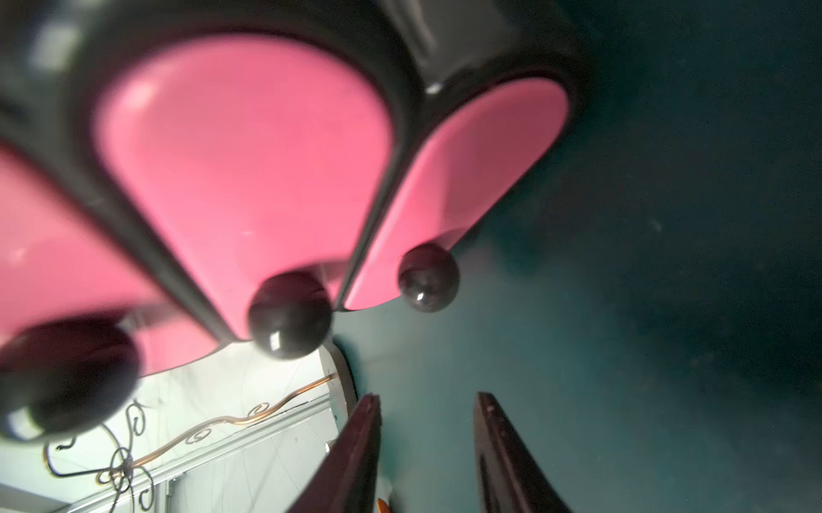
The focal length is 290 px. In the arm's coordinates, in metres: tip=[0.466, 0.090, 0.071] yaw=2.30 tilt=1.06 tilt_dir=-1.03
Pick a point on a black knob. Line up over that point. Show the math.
Black knob: pixel (429, 271)
Spot straight below the gripper: (546, 353)
Gap right in the image: about -0.032 m
Gap up in the image: about 0.032 m
Image right, in the arm's axes = (cos(yaw), sin(yaw)) = (cos(2.30), sin(2.30)) = (-0.666, 0.746)
Image up, in the arm's axes = (-sin(yaw), cos(yaw)) = (-0.746, -0.666)
Move = gap right * image right + gap up * image up = -0.032 * (-0.666, 0.746) + 0.032 * (-0.746, -0.666) = (-0.003, -0.045) m
Goal = tip + move = (0.466, 0.090) + (-0.003, -0.045) = (0.463, 0.045) m
Length of the move = sqrt((-0.003)^2 + (-0.045)^2) = 0.045 m
Already lined up (within 0.02 m)? 0.045 >= 0.02, so no
